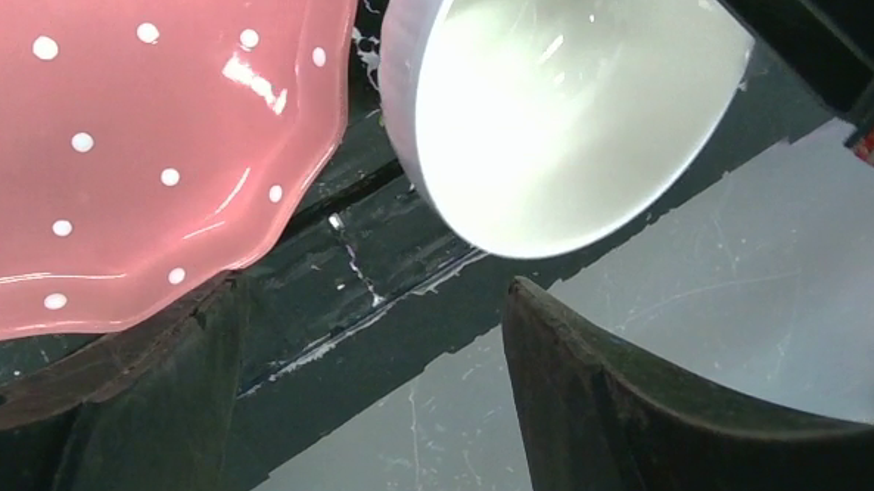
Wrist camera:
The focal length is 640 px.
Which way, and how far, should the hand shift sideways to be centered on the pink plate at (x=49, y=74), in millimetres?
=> left: 102
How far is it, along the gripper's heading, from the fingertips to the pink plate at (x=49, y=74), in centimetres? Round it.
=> 8
